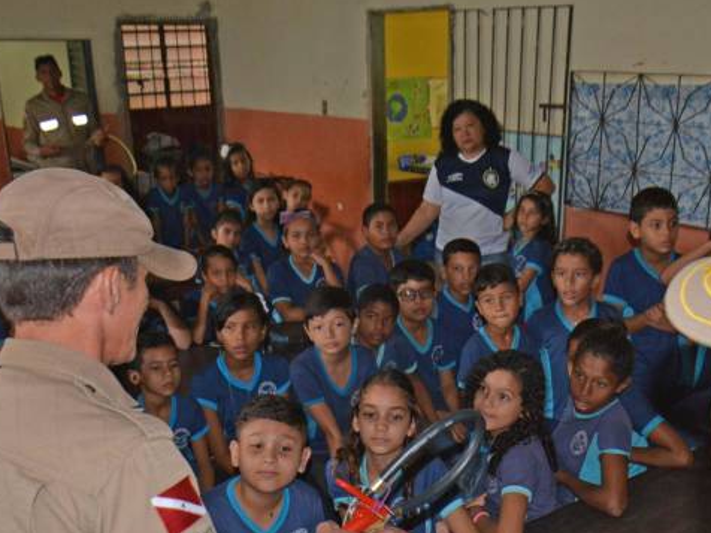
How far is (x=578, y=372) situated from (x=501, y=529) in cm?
85

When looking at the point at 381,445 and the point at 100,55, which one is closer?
the point at 381,445

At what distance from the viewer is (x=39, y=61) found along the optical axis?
298 inches

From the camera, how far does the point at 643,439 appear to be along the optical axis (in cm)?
287

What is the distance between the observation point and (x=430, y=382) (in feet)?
12.4

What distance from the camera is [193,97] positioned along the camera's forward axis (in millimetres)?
9435

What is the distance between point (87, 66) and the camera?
26.8 feet

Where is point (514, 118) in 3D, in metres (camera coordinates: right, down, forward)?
(1.16, -1.07, 6.00)

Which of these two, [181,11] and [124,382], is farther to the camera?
[181,11]

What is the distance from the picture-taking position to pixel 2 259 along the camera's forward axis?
4.21 ft

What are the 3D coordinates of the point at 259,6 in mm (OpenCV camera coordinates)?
(-928, -2527, 8309)

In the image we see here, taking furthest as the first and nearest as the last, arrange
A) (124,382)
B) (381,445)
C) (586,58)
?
(586,58), (124,382), (381,445)

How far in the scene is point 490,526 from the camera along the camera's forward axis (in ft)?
6.83

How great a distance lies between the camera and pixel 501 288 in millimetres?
3420

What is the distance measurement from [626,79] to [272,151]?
415 cm

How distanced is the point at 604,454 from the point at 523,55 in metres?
4.06

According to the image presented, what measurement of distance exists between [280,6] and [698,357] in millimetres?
5775

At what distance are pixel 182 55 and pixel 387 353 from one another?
6886 millimetres

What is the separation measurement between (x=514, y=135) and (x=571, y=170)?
598 millimetres

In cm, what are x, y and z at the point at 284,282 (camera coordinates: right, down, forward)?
(-41, 10, 487)

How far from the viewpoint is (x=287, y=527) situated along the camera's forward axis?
2.27 meters

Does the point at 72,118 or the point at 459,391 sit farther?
the point at 72,118

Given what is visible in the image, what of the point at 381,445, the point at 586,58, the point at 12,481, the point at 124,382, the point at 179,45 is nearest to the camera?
the point at 12,481
